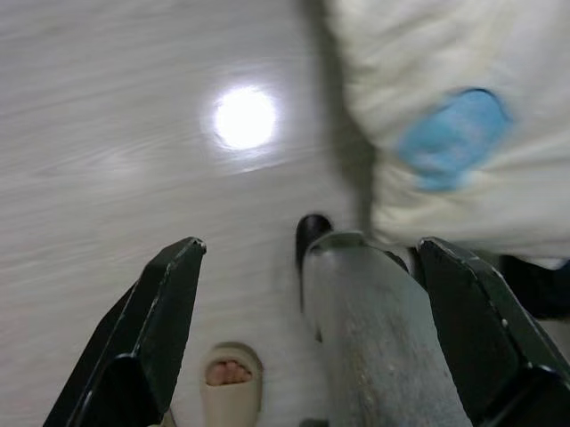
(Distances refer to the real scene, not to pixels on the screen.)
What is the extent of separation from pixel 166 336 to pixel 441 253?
7.3cm

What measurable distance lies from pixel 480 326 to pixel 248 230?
0.581 meters

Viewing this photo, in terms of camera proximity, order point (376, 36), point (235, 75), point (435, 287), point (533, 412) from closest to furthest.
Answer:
point (533, 412) → point (435, 287) → point (376, 36) → point (235, 75)

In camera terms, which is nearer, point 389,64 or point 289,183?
point 389,64

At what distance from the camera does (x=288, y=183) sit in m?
0.645

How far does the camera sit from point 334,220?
65.1 centimetres

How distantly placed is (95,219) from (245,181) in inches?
10.88

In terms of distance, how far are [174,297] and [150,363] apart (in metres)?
0.017

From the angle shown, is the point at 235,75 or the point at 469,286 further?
the point at 235,75

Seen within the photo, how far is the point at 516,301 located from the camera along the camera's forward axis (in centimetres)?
7.6

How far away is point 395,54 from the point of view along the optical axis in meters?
0.232

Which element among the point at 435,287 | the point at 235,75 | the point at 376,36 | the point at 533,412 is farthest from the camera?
the point at 235,75

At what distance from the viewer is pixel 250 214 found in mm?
645

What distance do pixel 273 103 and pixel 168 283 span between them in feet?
1.930

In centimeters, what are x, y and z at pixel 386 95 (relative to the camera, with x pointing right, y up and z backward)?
(6.5, 7.9, -24.5)

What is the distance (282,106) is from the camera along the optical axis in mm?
631

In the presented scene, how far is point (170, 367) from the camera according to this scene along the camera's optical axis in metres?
0.081

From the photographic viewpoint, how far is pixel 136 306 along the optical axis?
0.244ft

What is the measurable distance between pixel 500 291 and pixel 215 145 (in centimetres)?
59.4

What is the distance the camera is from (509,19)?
0.691ft

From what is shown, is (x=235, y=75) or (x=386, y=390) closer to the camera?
(x=386, y=390)

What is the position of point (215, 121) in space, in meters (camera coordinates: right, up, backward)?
(-0.131, 0.159, -0.631)

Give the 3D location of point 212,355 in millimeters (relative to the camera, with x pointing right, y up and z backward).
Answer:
(-140, -256, -647)
